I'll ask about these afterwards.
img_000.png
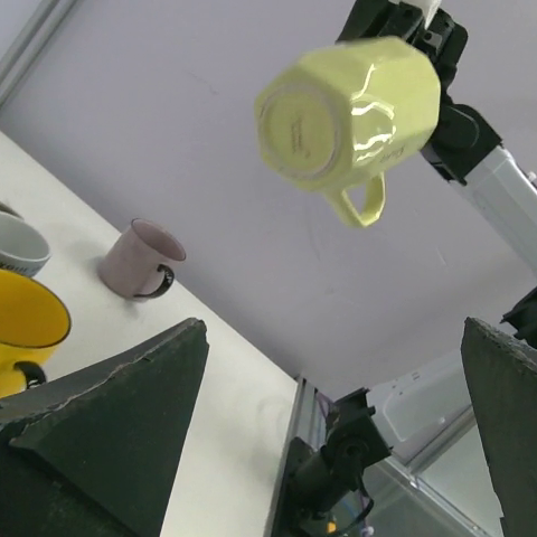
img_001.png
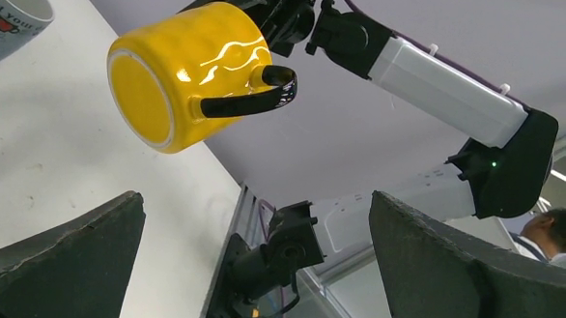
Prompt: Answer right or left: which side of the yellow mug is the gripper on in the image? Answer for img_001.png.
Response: right

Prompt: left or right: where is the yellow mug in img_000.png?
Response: right

